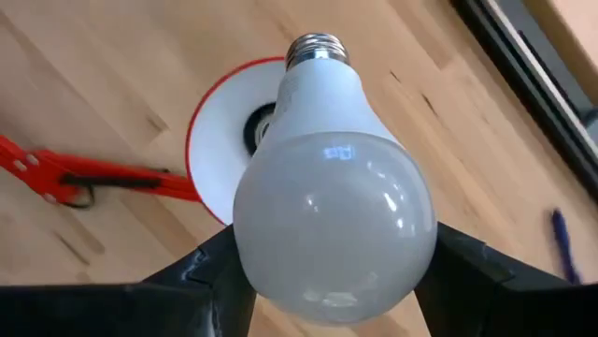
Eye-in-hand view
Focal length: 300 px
What's the distance between the gripper's fingertips and the red lamp shade located at (220, 153) (inches)? Round it.
Answer:
4 inches
pointing at the bulb located at (333, 202): required horizontal and vertical move
I need it in inches. Round it.
Answer:
left by 0 inches and up by 1 inch
